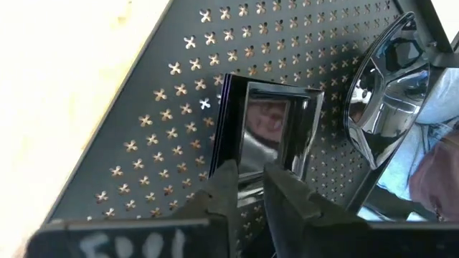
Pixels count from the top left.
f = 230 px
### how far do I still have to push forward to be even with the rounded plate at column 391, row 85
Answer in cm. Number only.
7.4

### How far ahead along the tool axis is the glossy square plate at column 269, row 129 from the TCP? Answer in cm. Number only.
3.4

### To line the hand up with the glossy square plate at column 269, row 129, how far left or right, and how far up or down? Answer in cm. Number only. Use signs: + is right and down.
1.2, -0.9

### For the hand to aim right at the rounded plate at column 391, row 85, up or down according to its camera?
up

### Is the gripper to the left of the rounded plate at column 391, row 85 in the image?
Yep

